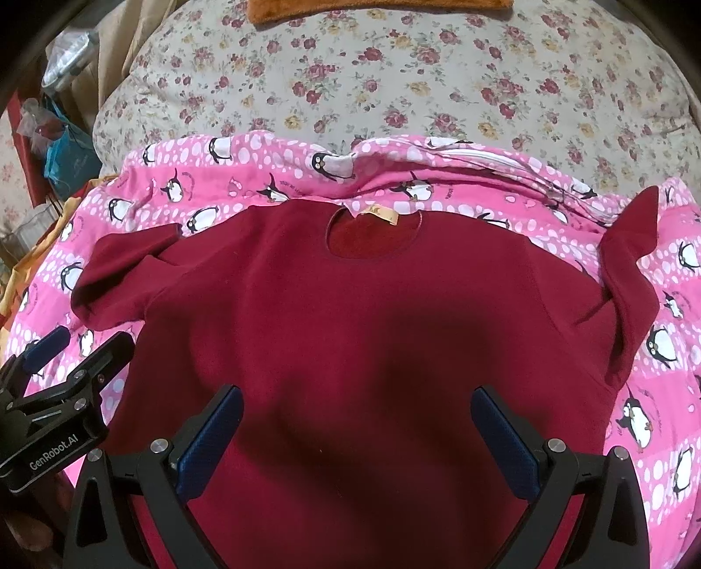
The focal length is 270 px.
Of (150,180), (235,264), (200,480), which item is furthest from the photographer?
(150,180)

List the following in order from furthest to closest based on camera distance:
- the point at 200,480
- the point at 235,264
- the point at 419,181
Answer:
the point at 419,181
the point at 235,264
the point at 200,480

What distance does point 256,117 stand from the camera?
12.10 inches

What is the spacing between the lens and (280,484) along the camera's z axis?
0.117 meters

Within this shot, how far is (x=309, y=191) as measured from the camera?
12.57 inches

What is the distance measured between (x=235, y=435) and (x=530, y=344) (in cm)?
19.2

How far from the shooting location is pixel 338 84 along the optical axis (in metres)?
0.264

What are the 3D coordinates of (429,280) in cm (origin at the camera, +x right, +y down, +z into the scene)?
(5.8, -2.3, 19.9)

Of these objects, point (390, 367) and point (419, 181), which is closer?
point (390, 367)

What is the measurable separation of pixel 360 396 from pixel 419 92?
355 mm

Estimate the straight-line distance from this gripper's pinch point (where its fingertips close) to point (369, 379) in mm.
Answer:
23

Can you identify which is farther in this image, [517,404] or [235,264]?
[235,264]

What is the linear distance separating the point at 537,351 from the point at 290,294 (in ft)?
0.591

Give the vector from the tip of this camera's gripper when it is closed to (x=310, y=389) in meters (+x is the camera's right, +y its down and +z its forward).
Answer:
(-0.025, 0.008, 0.019)

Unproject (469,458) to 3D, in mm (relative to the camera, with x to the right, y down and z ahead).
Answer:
(60, 77, 115)

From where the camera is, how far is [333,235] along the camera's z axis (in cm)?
25.9

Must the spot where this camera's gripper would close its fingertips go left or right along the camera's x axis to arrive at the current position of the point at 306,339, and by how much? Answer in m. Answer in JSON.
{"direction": "left", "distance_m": 0.031}

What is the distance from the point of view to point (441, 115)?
0.861 feet

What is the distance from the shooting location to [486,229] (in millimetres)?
237

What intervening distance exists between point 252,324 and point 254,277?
0.158ft

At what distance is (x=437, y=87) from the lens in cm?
24.7

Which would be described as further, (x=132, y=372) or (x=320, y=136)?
(x=320, y=136)

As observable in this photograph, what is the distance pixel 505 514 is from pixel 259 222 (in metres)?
0.331

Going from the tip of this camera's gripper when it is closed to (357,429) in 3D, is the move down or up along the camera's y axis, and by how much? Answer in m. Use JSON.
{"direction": "down", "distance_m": 0.025}

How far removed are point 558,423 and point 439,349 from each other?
91mm

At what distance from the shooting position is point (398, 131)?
0.282 metres

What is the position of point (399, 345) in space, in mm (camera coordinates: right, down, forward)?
(28, 21, 164)
